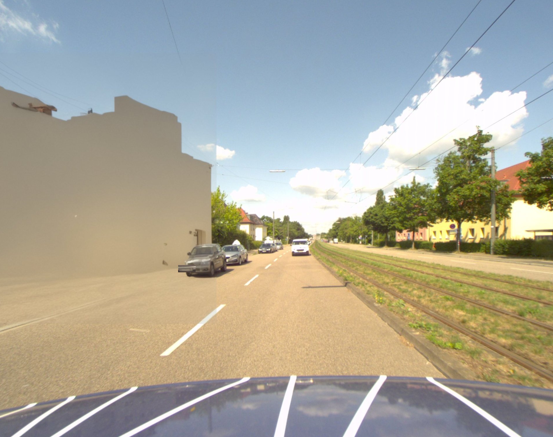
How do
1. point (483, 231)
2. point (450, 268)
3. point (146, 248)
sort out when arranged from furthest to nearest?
point (483, 231)
point (146, 248)
point (450, 268)

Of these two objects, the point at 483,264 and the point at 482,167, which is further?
the point at 482,167

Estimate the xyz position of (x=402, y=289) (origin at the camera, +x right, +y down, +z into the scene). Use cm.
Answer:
(425, 239, 844)

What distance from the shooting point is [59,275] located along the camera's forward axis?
1178 cm

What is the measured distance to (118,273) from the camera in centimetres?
1481

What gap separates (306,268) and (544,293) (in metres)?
10.8

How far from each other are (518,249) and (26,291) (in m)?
33.2

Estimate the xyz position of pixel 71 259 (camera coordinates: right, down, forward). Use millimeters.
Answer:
(-9184, 1913, 12570)

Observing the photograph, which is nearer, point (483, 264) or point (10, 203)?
point (10, 203)

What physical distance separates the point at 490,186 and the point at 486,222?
4.26 meters

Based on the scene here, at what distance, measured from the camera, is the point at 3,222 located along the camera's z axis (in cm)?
1275

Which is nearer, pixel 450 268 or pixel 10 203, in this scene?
pixel 10 203

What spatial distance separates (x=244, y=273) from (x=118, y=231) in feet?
35.1

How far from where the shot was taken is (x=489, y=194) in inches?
985

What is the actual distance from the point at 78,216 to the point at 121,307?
40.3ft

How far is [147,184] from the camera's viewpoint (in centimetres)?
2453

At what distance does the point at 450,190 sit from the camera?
28.3m

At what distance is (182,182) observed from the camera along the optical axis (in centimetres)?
4397

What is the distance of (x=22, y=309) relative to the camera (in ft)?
24.6

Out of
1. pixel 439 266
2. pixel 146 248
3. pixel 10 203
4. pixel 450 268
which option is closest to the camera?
pixel 10 203

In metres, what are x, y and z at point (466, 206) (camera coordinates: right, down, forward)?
(21.92, -1.32, 29.20)

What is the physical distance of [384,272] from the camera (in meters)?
13.1

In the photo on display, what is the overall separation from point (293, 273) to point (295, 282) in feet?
9.43
